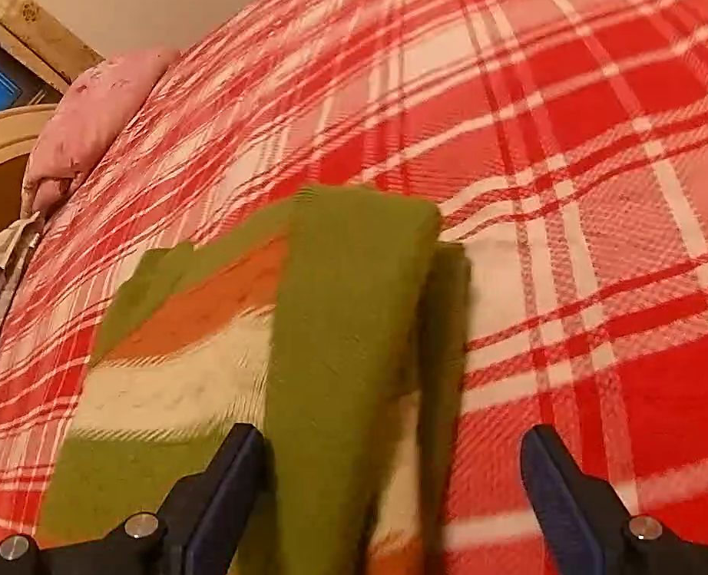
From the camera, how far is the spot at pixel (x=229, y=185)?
approx. 13.5 inches
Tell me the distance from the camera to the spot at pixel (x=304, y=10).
approx. 23.0 inches
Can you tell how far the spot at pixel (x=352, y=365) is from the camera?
approx. 5.1 inches
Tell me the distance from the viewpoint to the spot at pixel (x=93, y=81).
approx. 46.4 inches
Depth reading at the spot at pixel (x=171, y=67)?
approx. 45.4 inches
